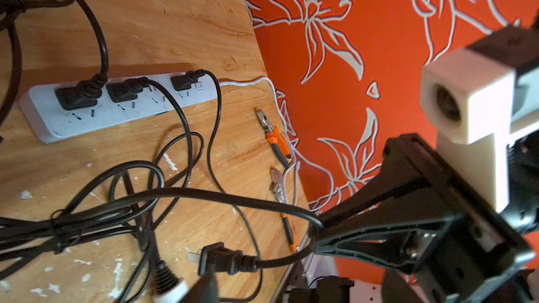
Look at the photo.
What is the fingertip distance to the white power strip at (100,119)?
25.1 cm
